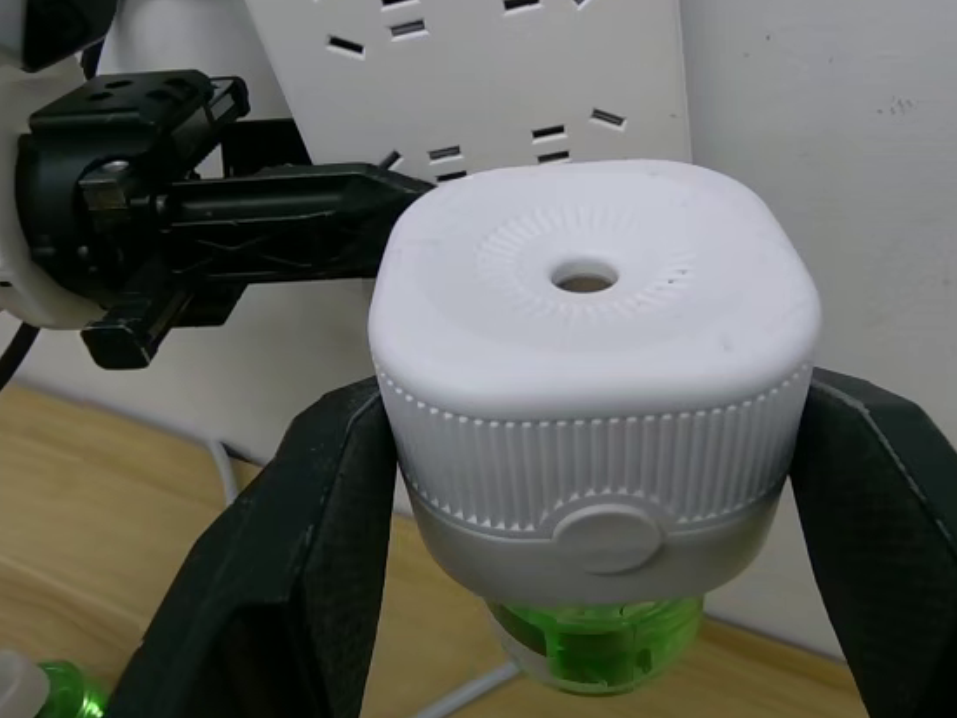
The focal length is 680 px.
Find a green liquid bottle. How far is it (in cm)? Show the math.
Position in the image: (599, 659)
Endpoints: (506, 650), (687, 645)
Size in pixels = sqrt((687 - 506)^2 + (650 - 645)^2) = 181 px
Actual size ≈ 3.1 cm
Depth = focal length * actual size / size in pixels = 680 * 3.1 / 181 = 11.6 cm
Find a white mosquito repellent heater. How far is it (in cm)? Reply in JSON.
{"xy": [588, 336], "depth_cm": 7.8}
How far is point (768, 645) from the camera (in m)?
0.298
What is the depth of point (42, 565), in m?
0.354
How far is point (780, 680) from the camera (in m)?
0.290
